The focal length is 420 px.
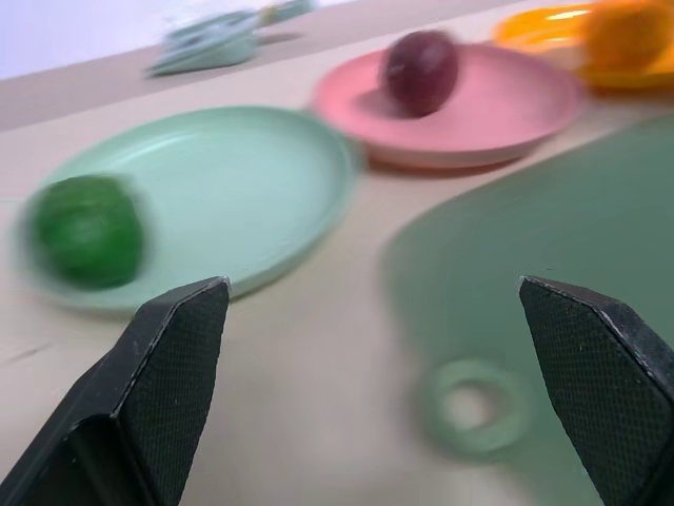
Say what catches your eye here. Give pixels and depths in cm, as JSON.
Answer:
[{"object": "orange ball", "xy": [631, 30], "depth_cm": 31.5}]

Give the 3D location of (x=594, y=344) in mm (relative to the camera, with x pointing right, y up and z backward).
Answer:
(46, -16, -73)

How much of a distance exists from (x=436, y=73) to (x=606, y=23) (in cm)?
15.1

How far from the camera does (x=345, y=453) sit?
141 millimetres

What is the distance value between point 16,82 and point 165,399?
65.5 centimetres

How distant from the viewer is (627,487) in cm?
6.5

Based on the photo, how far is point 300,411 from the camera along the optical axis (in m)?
0.153

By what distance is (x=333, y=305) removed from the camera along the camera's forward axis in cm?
19.3

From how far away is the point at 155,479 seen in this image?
63 mm

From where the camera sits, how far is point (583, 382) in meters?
0.076

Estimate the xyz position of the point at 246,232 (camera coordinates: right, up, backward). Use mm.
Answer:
(-51, 13, -234)

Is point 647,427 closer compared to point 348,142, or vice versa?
point 647,427

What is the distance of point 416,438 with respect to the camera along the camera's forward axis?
144mm

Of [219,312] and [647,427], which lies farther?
[219,312]

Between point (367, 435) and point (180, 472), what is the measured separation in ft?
0.290

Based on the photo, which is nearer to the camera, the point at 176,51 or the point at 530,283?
the point at 530,283

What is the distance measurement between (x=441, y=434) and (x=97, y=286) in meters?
0.174

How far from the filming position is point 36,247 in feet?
0.657
